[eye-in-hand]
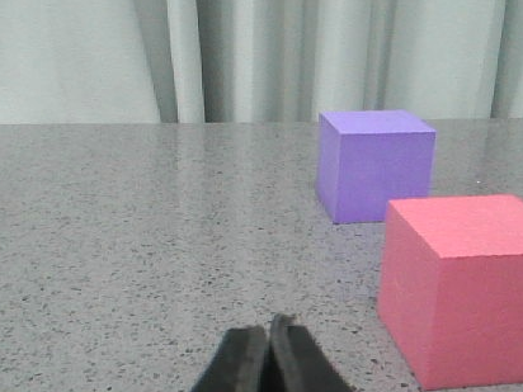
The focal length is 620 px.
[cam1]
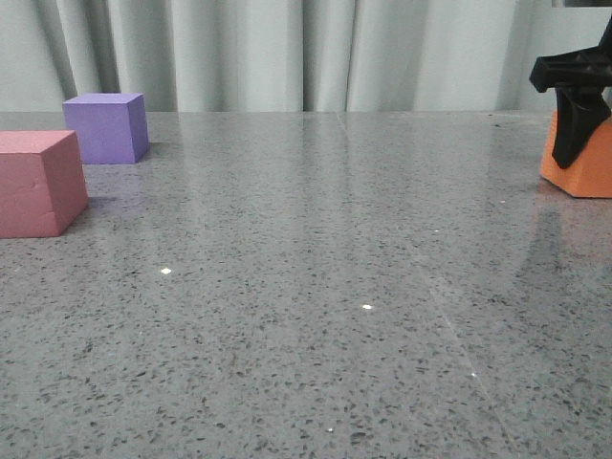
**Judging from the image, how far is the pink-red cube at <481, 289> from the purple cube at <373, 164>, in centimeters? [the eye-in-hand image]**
Going straight from the pink-red cube at <481, 289> to the purple cube at <373, 164> covers 17 cm.

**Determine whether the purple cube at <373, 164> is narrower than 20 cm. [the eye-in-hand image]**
Yes.

